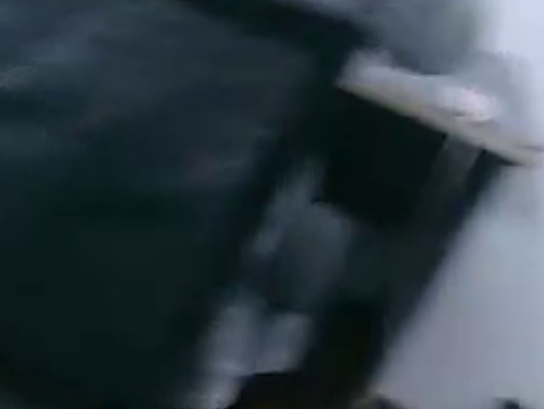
[INFO] viewer distance to the point at (167,125): 73.2cm.
[INFO] the point at (96,17) depth estimate: 71.6cm.
[INFO] Distance (the point at (493,322), the point at (94,383)): 104.5cm.
[INFO] distance camera to the point at (478,337): 174.6cm.
[INFO] deeper of the point at (493,322) and the point at (300,293): The point at (493,322).
